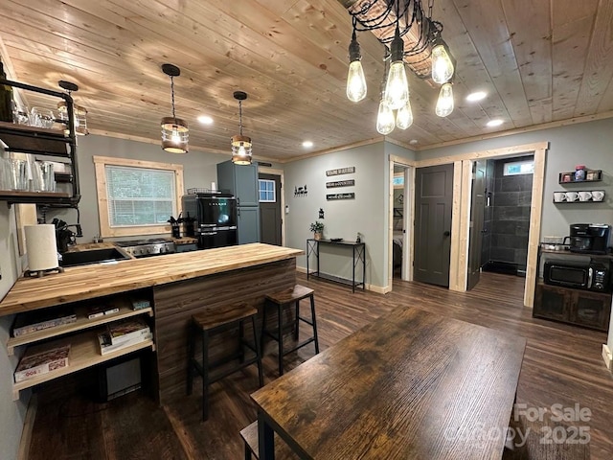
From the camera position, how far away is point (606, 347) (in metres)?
2.31

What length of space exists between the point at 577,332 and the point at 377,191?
9.44 ft

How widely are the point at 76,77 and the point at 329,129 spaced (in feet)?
8.89

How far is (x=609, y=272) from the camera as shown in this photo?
109 inches

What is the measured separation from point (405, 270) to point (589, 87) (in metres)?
3.40

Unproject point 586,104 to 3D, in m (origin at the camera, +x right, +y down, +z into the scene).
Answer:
(3.03, -1.35, 2.72)

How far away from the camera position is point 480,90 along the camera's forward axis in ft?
7.77

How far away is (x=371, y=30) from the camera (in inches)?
39.4

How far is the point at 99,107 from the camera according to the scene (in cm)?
272

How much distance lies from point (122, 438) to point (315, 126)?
11.6ft

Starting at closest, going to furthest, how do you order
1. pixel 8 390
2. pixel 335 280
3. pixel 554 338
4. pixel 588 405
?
pixel 8 390
pixel 588 405
pixel 554 338
pixel 335 280

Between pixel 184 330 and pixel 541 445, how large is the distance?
244 centimetres

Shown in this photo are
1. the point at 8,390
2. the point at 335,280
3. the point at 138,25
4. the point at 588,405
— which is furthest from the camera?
the point at 335,280

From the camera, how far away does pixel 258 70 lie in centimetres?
202

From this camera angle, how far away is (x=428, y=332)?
1479 mm

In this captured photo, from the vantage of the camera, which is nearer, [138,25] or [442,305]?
[138,25]

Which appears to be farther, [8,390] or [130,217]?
[130,217]

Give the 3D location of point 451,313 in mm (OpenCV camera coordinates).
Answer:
(1952, 1127, 3381)

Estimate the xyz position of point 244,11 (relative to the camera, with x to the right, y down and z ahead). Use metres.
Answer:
(-0.35, -1.24, 1.43)

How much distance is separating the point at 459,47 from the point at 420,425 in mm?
2222

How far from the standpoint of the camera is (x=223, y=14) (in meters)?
1.45

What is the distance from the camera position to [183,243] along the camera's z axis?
12.6 ft
